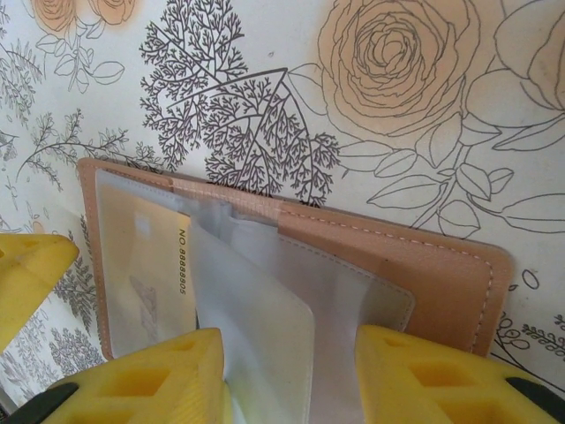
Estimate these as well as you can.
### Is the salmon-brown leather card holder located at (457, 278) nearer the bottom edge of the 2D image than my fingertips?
No.

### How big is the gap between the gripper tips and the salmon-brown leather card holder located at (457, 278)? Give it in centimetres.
About 4.6 cm.

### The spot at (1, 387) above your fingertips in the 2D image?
No.

